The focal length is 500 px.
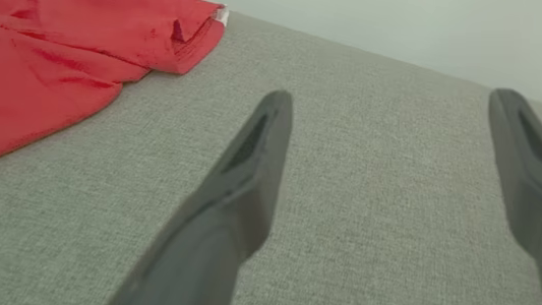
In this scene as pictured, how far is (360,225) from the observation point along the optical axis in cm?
27.1

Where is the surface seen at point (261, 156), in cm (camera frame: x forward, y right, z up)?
(9.0, -0.1, 0.0)

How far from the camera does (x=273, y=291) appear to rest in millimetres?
237

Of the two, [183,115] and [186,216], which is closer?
[186,216]

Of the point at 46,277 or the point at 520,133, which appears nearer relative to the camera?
the point at 520,133

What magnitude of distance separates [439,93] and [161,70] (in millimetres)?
233

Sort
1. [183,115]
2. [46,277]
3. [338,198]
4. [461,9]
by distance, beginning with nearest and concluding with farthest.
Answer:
[46,277] < [338,198] < [183,115] < [461,9]

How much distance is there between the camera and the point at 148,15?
0.391 metres

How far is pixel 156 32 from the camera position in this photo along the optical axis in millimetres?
359

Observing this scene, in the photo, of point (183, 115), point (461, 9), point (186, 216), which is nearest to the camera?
point (186, 216)

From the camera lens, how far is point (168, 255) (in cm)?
7.4

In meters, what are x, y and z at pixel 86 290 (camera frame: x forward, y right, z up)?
(0.232, -0.074, -0.056)

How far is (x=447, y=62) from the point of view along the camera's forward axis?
62.3 centimetres

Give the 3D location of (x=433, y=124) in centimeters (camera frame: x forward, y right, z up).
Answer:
(36.5, 12.6, 2.1)

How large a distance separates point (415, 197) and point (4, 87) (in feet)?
0.799

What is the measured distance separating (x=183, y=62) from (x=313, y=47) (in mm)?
135

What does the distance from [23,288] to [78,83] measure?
0.448 feet

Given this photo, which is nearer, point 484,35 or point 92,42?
point 92,42

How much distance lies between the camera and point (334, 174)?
300 millimetres

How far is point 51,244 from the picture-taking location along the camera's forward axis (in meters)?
0.247

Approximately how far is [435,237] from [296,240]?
7.9 centimetres

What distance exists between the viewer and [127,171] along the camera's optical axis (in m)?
0.285

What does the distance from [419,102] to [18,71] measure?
0.919 feet
